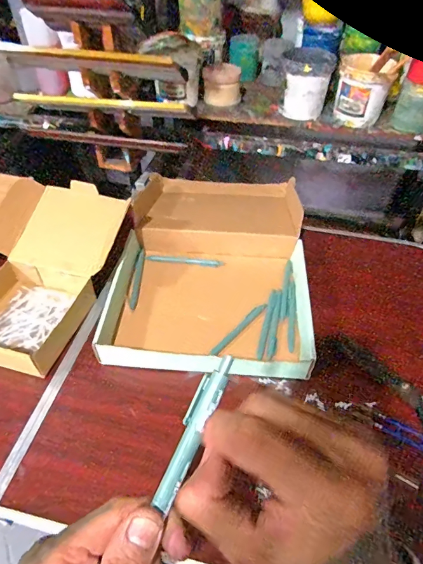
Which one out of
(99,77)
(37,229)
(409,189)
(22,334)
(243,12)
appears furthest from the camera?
(243,12)

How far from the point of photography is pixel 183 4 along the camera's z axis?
0.855 meters

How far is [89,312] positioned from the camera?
57.7 cm

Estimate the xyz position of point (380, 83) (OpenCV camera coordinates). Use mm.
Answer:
(354, -417, 805)

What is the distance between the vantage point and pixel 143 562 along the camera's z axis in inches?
7.33

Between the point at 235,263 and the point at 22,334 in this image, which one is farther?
the point at 235,263

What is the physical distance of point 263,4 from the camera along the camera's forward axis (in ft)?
3.301

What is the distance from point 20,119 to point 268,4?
27.95 inches

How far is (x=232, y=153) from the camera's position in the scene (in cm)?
89.0

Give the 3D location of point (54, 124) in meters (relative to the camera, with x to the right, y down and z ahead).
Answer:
(-0.374, -0.375, 0.915)

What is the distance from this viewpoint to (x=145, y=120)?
2.699ft

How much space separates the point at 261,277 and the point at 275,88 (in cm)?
53.4

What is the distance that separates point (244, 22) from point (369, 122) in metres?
0.436

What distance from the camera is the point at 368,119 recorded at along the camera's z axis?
861 mm

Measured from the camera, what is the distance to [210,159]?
899 mm

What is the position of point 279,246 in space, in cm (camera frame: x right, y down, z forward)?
(12.3, -6.5, 69.5)

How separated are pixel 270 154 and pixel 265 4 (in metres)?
0.468

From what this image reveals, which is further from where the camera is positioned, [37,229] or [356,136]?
[356,136]

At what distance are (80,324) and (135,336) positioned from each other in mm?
83

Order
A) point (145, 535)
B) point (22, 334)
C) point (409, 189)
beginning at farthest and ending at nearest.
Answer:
1. point (409, 189)
2. point (22, 334)
3. point (145, 535)

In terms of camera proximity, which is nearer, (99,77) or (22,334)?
(22,334)

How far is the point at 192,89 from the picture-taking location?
914mm

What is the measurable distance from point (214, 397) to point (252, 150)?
770mm
